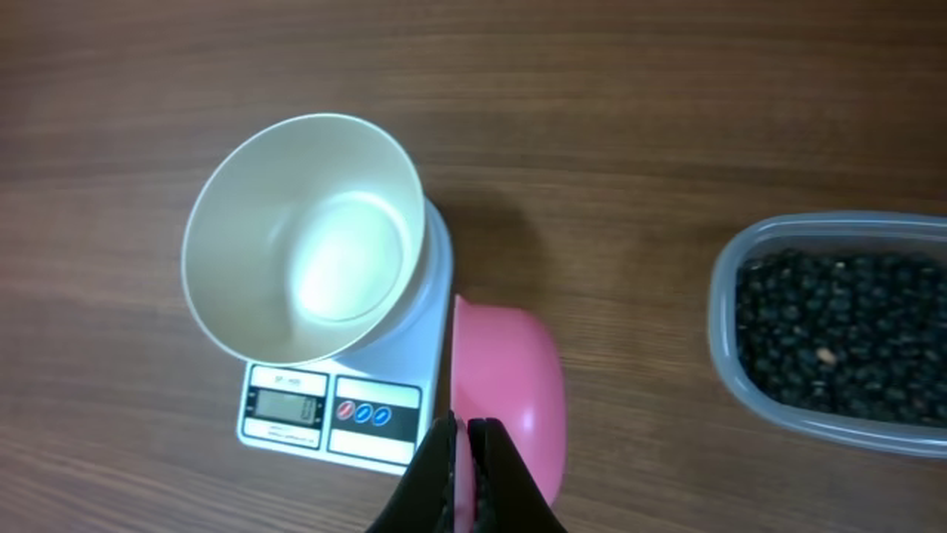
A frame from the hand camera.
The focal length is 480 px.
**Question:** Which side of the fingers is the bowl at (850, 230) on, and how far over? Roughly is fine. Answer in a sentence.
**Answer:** The left-right offset of the bowl at (850, 230) with respect to the end effector is 21 centimeters to the right.

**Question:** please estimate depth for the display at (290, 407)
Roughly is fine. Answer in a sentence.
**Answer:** Looking through the camera, the display at (290, 407) is about 36 centimeters away.

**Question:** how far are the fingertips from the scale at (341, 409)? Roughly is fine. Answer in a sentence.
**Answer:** The scale at (341, 409) lies roughly 28 centimeters from the fingertips.

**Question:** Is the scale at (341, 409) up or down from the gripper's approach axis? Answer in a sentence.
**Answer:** In the gripper frame, pointing straight at the scale at (341, 409) requires the gripper to move down.

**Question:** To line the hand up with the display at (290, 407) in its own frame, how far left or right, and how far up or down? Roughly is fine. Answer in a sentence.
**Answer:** To line the gripper up with the display at (290, 407) in its own frame, it should move 13 centimeters to the left and 17 centimeters down.

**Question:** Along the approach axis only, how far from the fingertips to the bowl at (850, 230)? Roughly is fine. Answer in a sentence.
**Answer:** The gripper's remaining advance to be level with the bowl at (850, 230) is 18 centimeters.

